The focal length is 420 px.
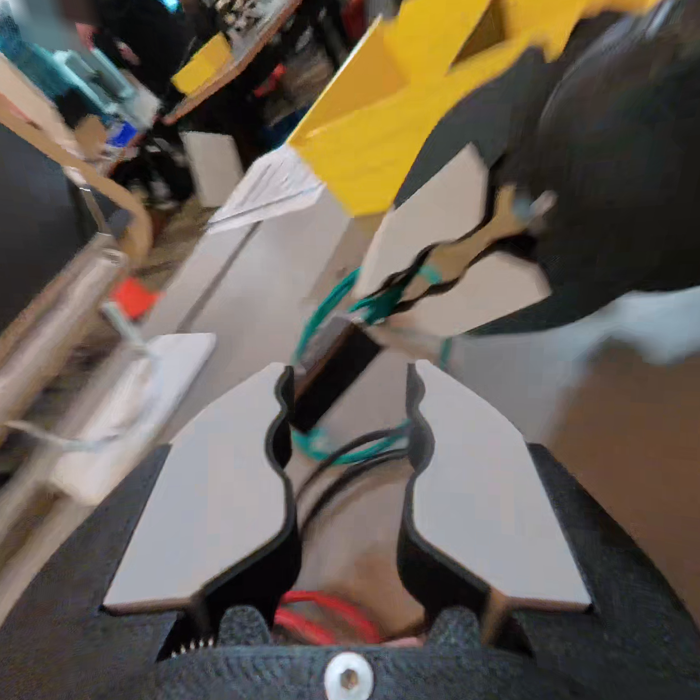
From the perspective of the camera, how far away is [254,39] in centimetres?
228.2

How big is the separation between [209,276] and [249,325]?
0.21 metres

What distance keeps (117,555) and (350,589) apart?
0.19 metres

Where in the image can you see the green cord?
[322,309]

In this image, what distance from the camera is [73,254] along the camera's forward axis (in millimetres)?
404

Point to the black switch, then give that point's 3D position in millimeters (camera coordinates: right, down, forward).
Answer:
(332, 379), at (-8, 15, 189)

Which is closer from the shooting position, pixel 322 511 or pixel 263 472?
pixel 263 472

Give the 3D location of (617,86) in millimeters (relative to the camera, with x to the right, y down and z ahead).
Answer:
(62, -60, 103)

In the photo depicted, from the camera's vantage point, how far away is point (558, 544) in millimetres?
66

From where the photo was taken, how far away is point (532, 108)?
147 mm

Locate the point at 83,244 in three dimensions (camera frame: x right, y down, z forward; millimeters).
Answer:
(-250, -94, 411)

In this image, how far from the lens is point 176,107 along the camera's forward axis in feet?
8.46

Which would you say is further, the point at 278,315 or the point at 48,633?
the point at 278,315

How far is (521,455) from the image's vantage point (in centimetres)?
8.6

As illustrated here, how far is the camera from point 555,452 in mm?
210

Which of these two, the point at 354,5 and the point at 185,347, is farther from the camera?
the point at 354,5

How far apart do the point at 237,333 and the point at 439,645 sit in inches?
18.38

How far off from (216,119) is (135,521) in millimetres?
2882

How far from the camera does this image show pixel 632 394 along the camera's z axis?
20.9 centimetres
